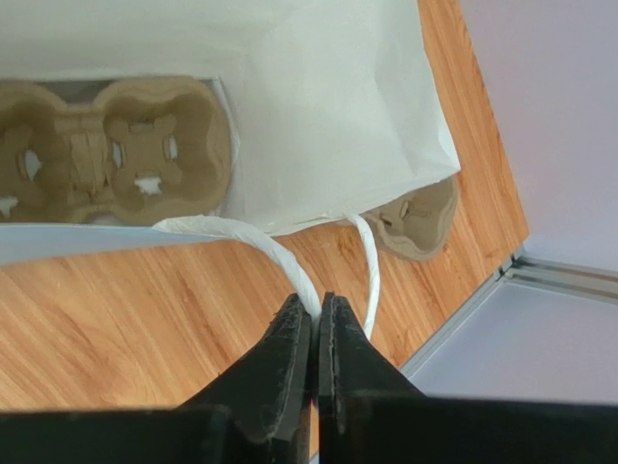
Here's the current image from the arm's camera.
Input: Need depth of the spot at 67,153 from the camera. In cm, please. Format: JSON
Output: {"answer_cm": 38.6}
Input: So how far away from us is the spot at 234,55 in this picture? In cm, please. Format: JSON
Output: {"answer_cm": 41.4}
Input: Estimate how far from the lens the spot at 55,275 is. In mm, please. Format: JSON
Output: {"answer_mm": 438}
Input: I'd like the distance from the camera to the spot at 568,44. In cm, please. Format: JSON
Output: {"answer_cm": 58.6}
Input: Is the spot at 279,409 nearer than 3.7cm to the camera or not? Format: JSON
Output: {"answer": false}
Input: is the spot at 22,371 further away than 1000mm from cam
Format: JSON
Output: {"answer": false}
